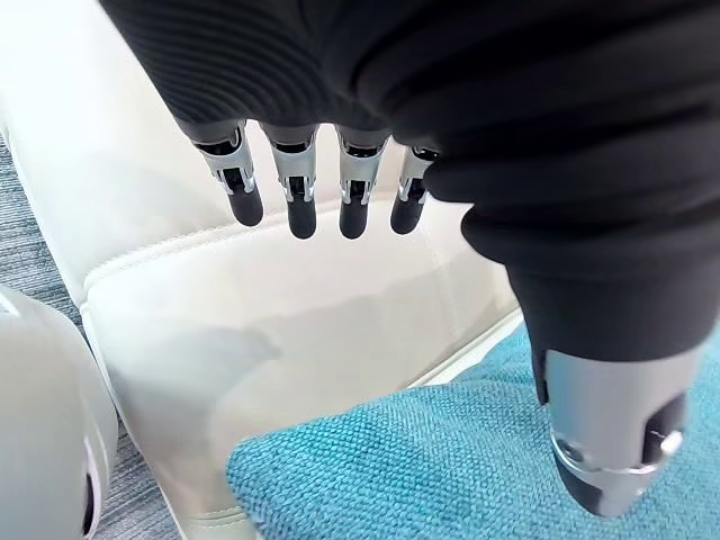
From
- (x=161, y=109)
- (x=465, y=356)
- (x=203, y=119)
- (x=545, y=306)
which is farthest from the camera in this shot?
(x=465, y=356)

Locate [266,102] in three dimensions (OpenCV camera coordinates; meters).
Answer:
(-0.024, -0.040, 0.077)

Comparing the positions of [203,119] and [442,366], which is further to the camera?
[442,366]

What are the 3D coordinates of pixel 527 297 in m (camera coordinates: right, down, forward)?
(0.030, 0.003, 0.065)

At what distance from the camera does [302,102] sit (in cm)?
7.6

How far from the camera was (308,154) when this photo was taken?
0.14 metres

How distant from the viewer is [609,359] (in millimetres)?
60

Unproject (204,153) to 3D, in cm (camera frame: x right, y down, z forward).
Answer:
(-5.9, -4.6, 12.2)

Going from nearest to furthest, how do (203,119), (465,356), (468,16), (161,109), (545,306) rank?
(468,16) → (545,306) → (203,119) → (161,109) → (465,356)

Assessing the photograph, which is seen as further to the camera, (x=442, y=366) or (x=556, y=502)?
(x=442, y=366)

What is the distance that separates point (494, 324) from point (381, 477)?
23.7 centimetres

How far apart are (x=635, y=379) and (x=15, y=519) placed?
0.20 metres

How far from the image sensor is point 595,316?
0.06m

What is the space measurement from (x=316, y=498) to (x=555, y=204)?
135 millimetres

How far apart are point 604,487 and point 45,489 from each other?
0.647 ft

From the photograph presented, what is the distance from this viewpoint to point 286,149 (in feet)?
0.42

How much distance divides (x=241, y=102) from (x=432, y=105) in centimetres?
4.9

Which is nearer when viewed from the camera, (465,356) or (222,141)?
(222,141)

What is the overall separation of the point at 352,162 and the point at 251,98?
0.07 metres

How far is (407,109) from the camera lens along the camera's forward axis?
0.181 feet

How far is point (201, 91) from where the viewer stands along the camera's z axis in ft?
0.24

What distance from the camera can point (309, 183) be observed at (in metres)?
0.16

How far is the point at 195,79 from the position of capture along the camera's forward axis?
7.0cm
